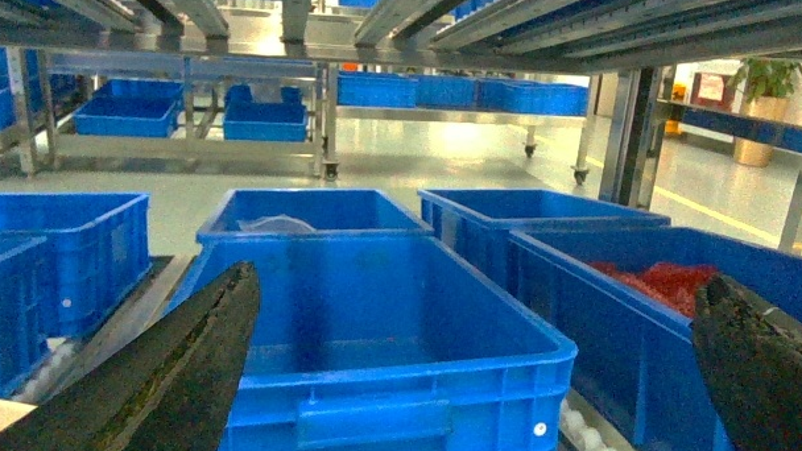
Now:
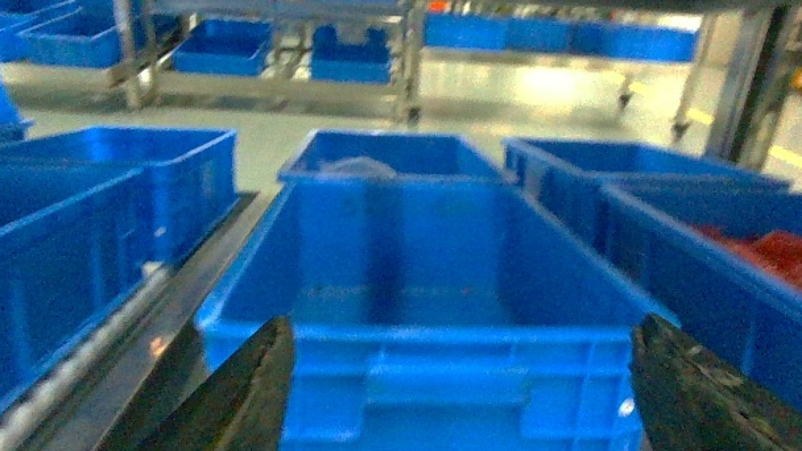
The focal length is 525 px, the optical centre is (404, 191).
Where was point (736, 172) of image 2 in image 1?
[626, 211]
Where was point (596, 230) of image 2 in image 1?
[508, 272]
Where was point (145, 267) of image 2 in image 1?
[49, 342]
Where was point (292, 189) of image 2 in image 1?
[212, 249]
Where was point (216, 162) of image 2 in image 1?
[128, 227]
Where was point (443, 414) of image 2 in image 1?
out of view
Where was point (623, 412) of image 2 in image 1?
[536, 433]
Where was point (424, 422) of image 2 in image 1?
out of view
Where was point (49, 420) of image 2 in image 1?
out of view
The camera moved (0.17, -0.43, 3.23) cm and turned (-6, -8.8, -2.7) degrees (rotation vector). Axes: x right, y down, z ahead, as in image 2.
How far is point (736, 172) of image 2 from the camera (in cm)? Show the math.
In image 1: (626, 211)
Lens distortion: small
Corrected for the turn = (626, 211) rotated by (6, 8.8, 2.7) degrees = (729, 169)
Parallax in x = 729 − 736 = -7 px, too small to triangulate
Estimated depth ≈ 90.3 cm
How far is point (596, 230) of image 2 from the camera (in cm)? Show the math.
In image 1: (508, 272)
Lens distortion: small
Corrected for the turn = (508, 272) rotated by (6, 8.8, 2.7) degrees = (591, 225)
Parallax in x = 591 − 596 = -5 px, too small to triangulate
Estimated depth ≈ 78.8 cm
